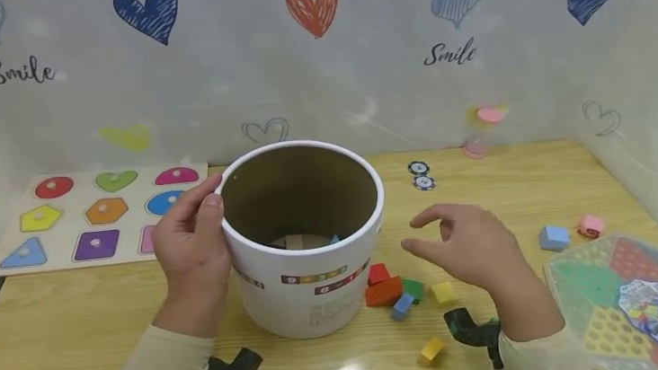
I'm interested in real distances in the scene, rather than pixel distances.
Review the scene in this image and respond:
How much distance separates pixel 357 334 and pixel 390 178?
13.19 inches

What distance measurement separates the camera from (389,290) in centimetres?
58.0

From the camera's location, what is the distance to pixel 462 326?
44.8 centimetres

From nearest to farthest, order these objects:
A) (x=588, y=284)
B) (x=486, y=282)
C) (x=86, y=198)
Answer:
(x=486, y=282) → (x=588, y=284) → (x=86, y=198)

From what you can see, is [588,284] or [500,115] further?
[500,115]

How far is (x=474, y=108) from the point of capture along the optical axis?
73.3 cm

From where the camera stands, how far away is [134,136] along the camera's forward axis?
0.694m

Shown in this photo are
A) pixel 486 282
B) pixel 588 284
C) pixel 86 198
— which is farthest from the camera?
pixel 86 198

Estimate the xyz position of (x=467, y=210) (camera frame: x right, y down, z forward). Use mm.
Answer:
(152, 31, 468)

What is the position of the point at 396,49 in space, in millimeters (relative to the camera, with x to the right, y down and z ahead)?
(100, -221, 627)

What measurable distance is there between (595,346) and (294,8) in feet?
1.984

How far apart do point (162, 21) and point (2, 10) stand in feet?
0.610

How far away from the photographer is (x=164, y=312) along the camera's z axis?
1.340ft

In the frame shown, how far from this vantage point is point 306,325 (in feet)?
1.671

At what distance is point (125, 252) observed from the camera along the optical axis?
2.052 feet

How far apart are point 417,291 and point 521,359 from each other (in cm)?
20.3

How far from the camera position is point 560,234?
635mm

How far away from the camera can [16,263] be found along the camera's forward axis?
1.999 ft

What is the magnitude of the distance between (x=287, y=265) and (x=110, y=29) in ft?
1.366

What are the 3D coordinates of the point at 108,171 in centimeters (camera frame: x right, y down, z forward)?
(-38.5, -2.6, 74.3)

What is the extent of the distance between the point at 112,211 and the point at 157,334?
0.351 meters
